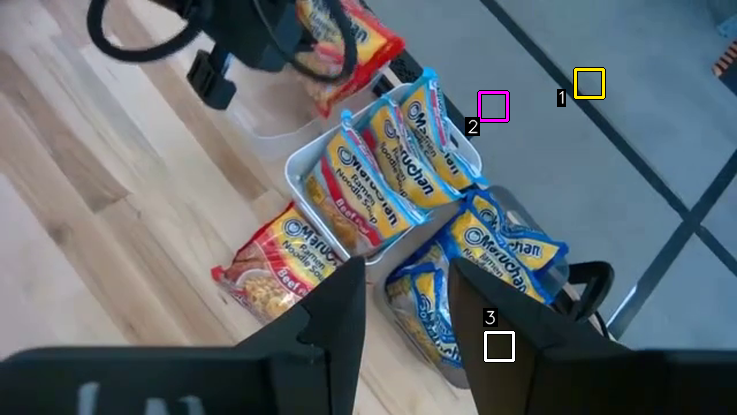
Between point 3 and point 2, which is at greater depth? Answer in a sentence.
Point 2, it's more distant.
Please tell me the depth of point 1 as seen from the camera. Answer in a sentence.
It's 1.701 m away.
